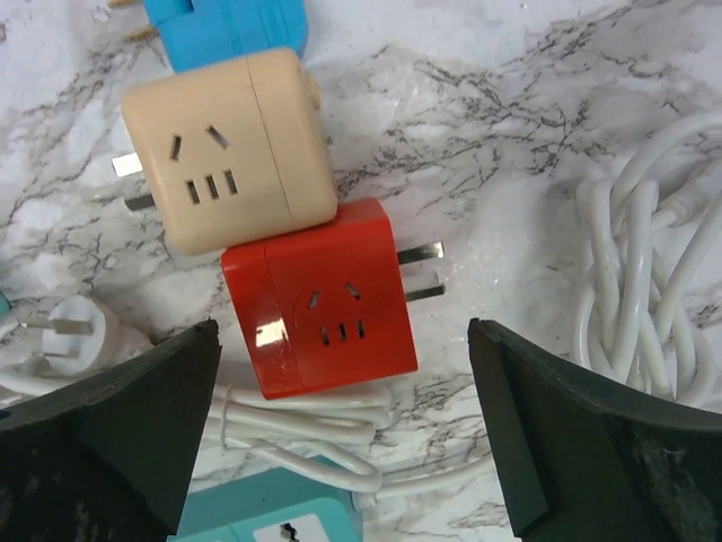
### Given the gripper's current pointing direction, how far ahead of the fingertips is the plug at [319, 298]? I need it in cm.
The plug at [319, 298] is 1.0 centimeters ahead.

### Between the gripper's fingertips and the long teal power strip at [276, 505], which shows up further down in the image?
The long teal power strip at [276, 505] is further down in the image.

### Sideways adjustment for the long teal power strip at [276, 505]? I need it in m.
Should be 0.038 meters left.

